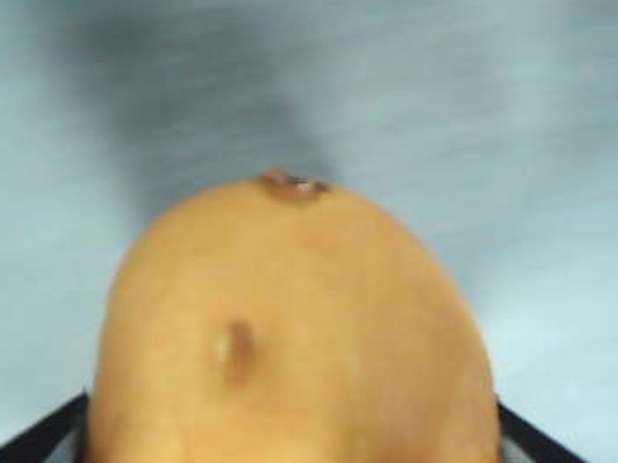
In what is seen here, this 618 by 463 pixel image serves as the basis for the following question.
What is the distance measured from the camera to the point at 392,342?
0.304 feet

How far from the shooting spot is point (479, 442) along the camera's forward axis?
10.1 cm

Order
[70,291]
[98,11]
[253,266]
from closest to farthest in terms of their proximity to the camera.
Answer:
[253,266], [98,11], [70,291]

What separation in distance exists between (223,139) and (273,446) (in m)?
0.074

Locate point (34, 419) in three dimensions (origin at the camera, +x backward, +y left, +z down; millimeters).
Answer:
(-178, 61, 42)

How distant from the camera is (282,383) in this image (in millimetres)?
88

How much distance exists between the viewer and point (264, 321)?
9.1cm

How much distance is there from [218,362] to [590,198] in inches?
3.58

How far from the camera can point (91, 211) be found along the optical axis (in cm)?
15.5

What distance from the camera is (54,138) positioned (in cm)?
14.8

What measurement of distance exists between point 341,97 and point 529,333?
0.210 feet

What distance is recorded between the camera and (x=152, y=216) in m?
0.155

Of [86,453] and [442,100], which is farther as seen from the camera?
[442,100]

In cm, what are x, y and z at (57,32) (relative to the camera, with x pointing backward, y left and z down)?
(-14.0, 4.3, -3.4)

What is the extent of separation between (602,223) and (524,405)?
4.5cm

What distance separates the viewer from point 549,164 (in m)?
0.149

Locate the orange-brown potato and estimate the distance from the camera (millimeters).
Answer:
(289, 369), 88 millimeters

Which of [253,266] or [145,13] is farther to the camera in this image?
[145,13]
